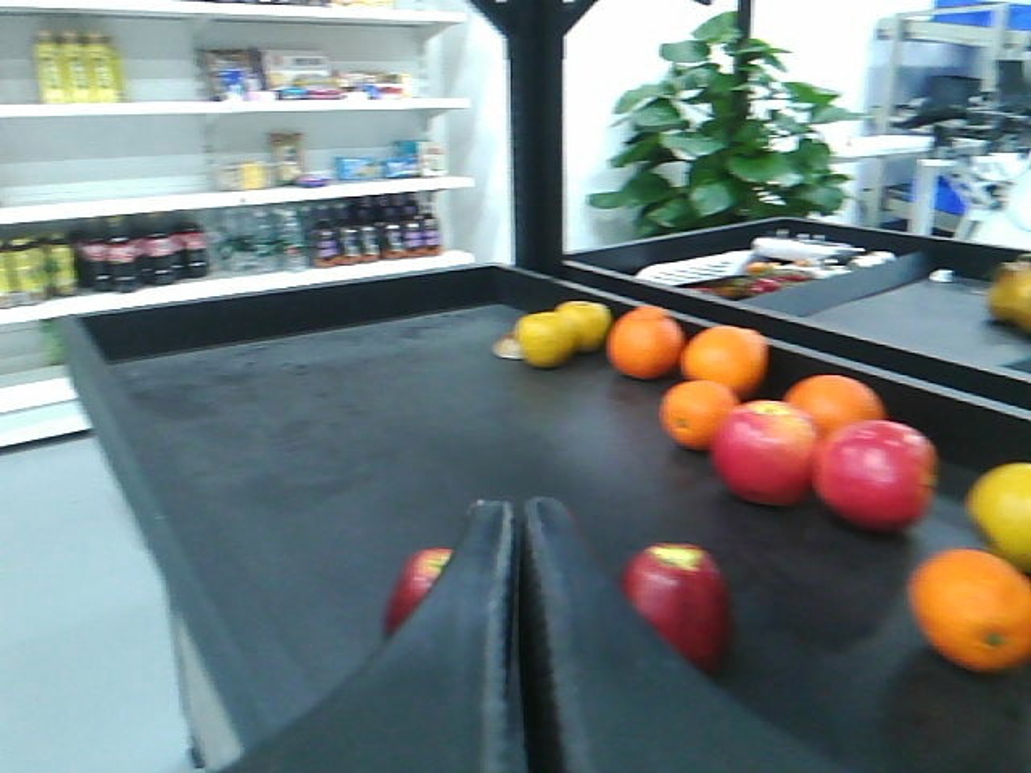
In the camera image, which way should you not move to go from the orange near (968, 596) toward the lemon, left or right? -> Right.
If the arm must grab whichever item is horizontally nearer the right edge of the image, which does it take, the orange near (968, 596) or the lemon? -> The orange.
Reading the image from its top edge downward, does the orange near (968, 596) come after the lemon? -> Yes.
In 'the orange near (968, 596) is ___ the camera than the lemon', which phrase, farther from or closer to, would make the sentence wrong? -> Farther from.
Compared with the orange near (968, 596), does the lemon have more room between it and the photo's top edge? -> No.
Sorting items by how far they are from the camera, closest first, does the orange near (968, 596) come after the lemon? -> No.
